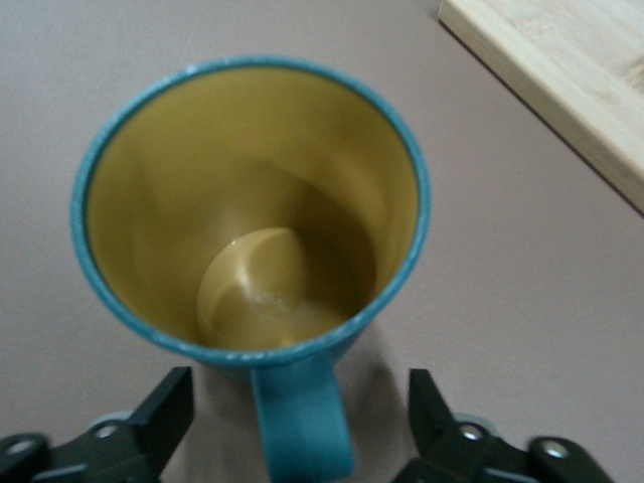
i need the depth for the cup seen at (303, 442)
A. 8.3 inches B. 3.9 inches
B.
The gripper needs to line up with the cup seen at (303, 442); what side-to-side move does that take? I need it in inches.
right by 0.2 inches
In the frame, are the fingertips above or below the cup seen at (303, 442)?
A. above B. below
A.
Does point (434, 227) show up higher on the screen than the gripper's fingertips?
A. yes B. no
A.
